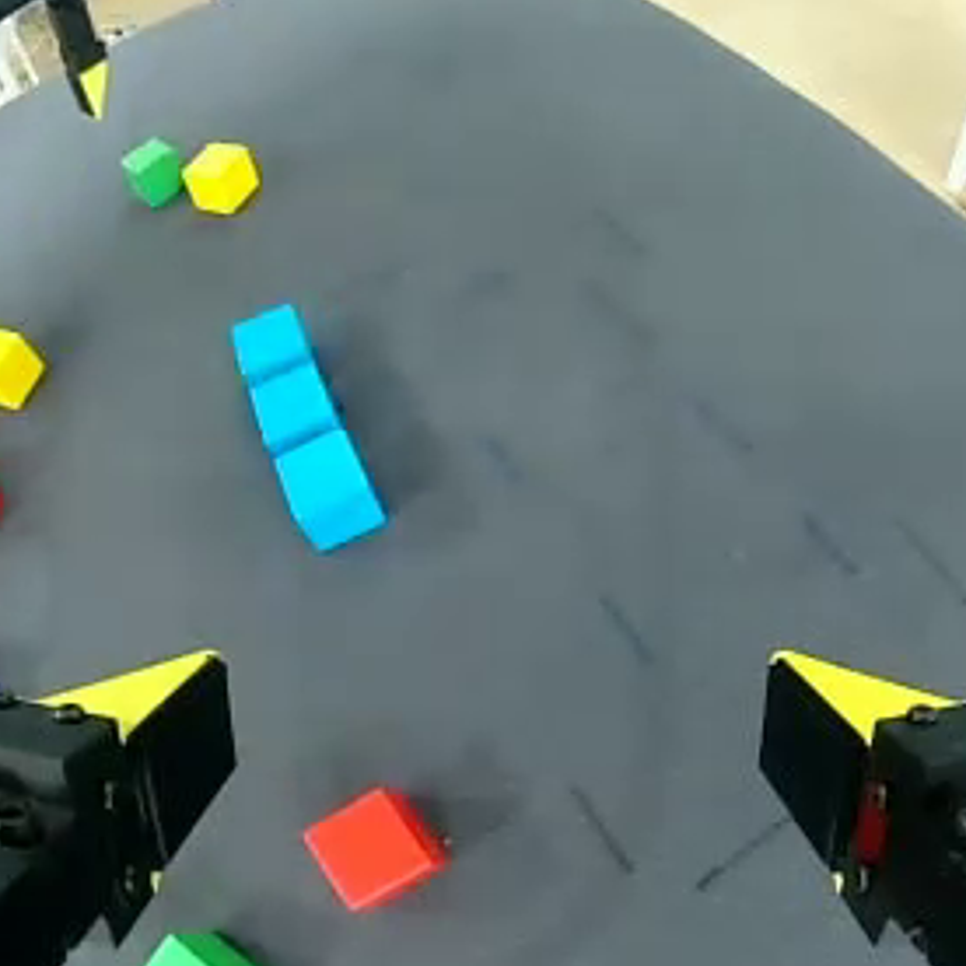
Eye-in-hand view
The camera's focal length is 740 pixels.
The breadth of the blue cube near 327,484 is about 3 cm.
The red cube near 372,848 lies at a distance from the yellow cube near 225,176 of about 36 cm.
